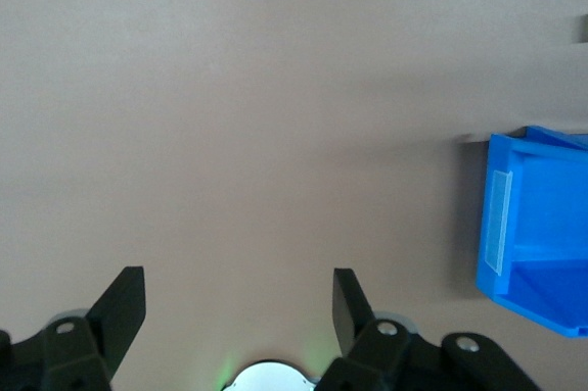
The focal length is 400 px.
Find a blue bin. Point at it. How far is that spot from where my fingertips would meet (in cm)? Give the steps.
Where the fingertips would meet: pixel (238, 299), depth: about 16.4 cm
Blue bin: pixel (532, 269), depth: about 60.2 cm
Forward = object depth - fingertip depth = 60.2 - 16.4 = 43.8 cm
Right of the fingertips: about 42.2 cm
Down from the fingertips: about 12.0 cm
Straight-line distance = sqrt(forward^2 + right^2 + down^2) = sqrt(43.8^2 + 42.2^2 + 12.0^2) = 62.0 cm
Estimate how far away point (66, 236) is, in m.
0.62
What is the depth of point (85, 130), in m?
0.58
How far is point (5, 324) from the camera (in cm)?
67.0
